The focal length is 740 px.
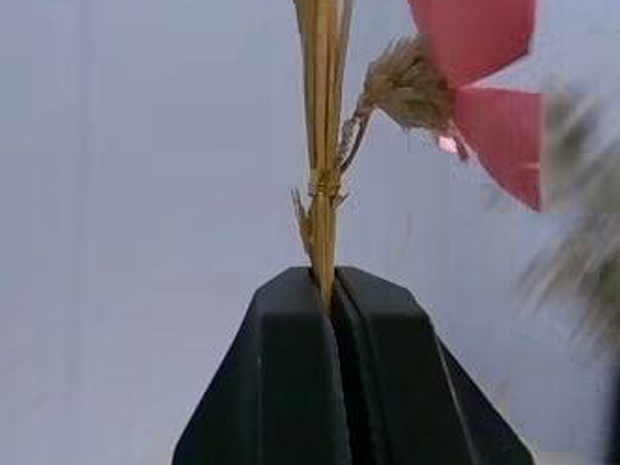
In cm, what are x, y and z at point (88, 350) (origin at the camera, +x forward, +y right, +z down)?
(61.3, -18.7, 10.0)

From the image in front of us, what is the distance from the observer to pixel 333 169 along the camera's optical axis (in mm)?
107

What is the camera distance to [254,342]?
0.073m

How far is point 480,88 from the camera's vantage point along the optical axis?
106mm

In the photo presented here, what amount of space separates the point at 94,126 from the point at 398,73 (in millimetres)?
518

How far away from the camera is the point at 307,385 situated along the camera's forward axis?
68 mm

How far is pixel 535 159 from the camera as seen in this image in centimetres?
10.3

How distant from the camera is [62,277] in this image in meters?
0.588

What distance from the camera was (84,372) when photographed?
24.18 inches

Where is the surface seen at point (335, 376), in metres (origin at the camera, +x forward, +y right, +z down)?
(0.069, 0.002, 0.014)

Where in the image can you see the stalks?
(322, 40)

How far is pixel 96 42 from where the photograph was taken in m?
0.582
